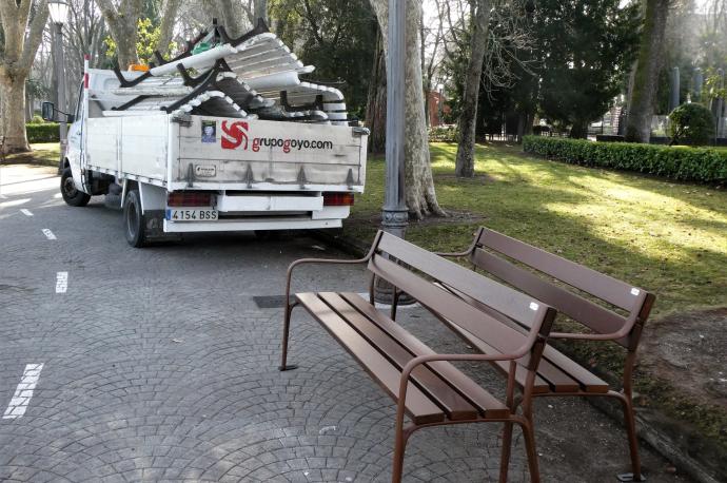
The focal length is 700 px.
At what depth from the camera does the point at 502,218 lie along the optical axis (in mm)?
11461

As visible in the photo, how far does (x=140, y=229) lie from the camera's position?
9.40m

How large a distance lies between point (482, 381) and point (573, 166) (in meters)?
18.5

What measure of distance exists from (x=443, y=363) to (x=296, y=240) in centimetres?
725

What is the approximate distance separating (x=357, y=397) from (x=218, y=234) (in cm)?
718

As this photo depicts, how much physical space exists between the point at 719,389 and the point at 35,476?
13.0ft

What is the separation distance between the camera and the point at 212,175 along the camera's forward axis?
27.5ft

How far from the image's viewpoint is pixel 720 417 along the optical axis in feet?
13.0

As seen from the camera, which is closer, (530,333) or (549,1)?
(530,333)

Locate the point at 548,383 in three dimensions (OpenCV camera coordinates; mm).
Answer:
(903, 692, 3430)

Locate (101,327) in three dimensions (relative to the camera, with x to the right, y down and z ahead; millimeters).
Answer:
(-2243, 736, 6016)

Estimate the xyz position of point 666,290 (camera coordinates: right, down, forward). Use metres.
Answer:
(2.94, 0.48, 6.82)

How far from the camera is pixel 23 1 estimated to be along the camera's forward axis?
2658 cm

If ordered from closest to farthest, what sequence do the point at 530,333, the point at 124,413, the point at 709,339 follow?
the point at 530,333, the point at 124,413, the point at 709,339

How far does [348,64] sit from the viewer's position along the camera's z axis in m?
28.3

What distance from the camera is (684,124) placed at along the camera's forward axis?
907 inches

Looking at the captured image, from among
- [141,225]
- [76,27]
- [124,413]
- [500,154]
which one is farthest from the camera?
[76,27]

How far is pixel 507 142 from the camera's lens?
3266 cm

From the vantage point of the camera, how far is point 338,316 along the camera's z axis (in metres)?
4.73

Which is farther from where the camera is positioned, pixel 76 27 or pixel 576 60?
pixel 76 27

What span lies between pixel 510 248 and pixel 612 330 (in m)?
1.48

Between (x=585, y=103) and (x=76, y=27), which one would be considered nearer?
(x=585, y=103)

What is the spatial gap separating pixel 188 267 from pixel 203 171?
1224mm
